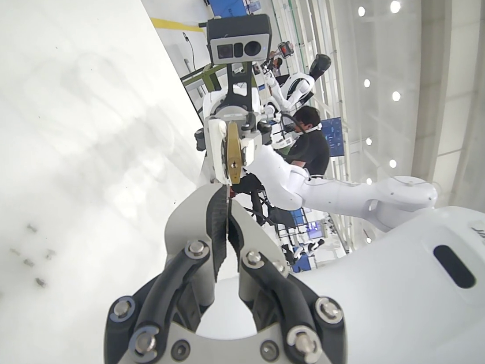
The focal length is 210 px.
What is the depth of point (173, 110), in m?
0.51
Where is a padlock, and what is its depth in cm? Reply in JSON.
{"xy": [233, 159], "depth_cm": 18.0}
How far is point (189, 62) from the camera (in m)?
2.71
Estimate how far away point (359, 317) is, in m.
0.30
